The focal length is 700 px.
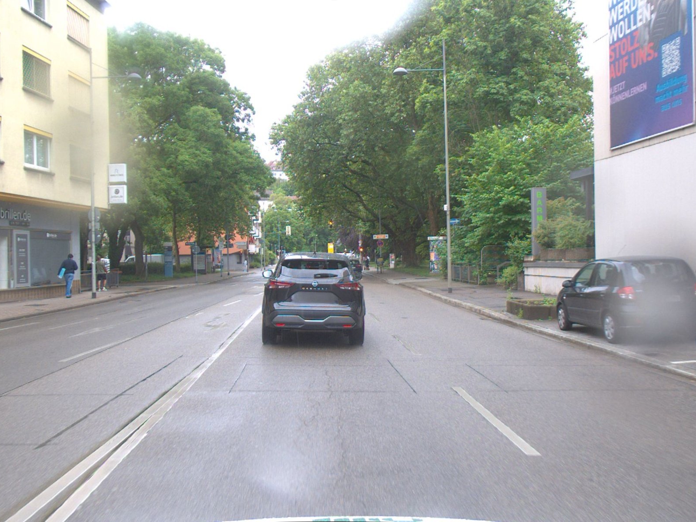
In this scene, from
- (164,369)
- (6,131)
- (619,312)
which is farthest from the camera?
(6,131)

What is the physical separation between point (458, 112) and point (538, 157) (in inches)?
212

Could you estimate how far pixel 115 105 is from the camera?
39.6 meters

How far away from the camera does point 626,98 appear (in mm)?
19995

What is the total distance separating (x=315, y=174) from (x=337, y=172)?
3.12 metres

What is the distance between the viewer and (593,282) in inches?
531

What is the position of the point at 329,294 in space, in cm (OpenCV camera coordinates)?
(-29, 52, 1151)

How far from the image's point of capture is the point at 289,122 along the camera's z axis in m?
58.6

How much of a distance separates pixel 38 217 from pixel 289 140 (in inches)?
1079

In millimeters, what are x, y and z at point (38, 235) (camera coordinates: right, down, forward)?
(-12747, -1005, 28672)

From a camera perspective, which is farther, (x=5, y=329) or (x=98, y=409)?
(x=5, y=329)

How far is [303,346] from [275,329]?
0.67 m

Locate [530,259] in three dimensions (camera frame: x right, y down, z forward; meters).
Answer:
(7.09, -0.05, 27.52)

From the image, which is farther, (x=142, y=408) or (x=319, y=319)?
(x=319, y=319)

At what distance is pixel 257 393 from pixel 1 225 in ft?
71.6

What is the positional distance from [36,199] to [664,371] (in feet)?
78.8

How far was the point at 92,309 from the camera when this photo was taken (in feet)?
75.5

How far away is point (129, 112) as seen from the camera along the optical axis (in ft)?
146

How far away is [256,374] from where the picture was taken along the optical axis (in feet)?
29.7

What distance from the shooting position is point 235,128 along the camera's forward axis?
56.1 meters

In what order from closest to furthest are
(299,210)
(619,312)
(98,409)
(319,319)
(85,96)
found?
(98,409)
(319,319)
(619,312)
(85,96)
(299,210)

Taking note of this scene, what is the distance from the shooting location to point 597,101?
2172 cm

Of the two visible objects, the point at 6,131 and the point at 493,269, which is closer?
the point at 6,131
